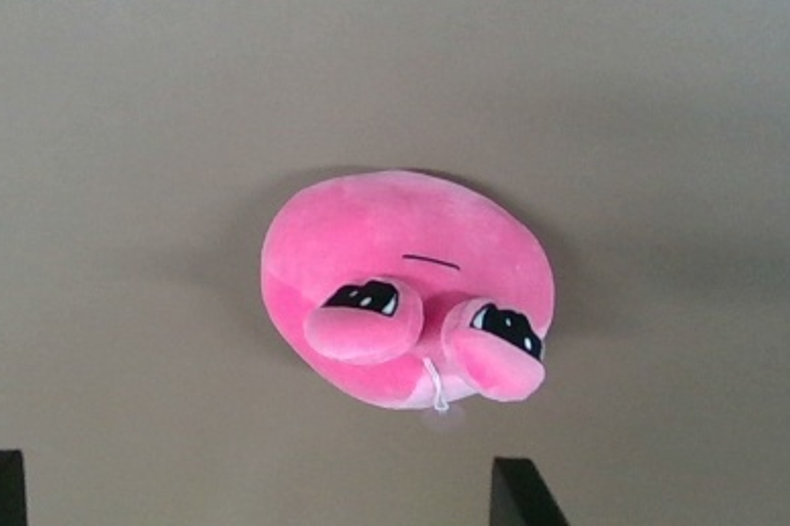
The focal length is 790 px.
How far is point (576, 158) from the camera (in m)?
0.534
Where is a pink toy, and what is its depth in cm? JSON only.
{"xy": [413, 292], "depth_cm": 42.4}
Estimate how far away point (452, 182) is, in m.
0.514
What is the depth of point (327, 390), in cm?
60.6
